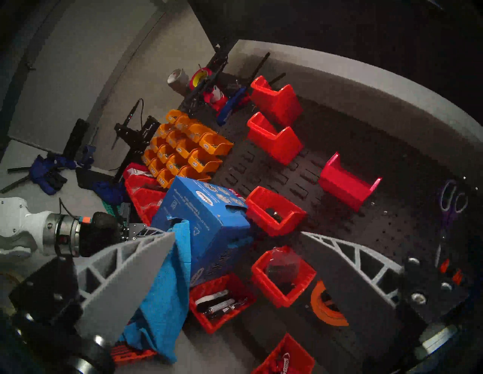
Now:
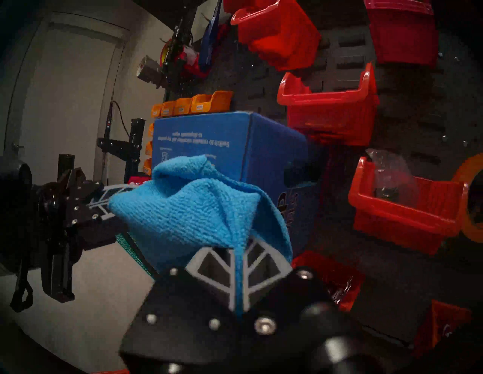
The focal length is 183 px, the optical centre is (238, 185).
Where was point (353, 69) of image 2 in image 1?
[308, 182]
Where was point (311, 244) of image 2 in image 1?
[238, 270]
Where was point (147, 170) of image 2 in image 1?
[147, 161]
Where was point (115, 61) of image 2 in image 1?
[151, 22]
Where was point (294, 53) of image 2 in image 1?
[277, 158]
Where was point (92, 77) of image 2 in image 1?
[123, 29]
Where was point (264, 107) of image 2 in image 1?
[248, 170]
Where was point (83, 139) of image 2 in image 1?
[91, 83]
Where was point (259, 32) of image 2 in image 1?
[259, 142]
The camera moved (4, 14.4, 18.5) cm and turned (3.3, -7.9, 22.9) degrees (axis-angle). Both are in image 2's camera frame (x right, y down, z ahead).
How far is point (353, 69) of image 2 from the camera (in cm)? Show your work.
In image 1: (308, 182)
Lens distortion: too large to triangulate
Depth by eye ≈ 29.7 cm
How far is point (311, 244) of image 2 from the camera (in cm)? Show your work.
In image 1: (238, 270)
Lens distortion: small
Corrected for the turn = (238, 270) rotated by (-3.3, 7.9, -22.9) degrees = (300, 273)
Disparity in y = 273 − 244 = 29 px
Pixels from centre = 273 − 185 = 88 px
Depth = (focal length × move down − pixels from centre × move ahead) / disparity = (183 × 14.4 − 88 × 18.5) / 29 = (2635.2 − 1628) / 29 = 1007.2 / 29 = 34.7 cm
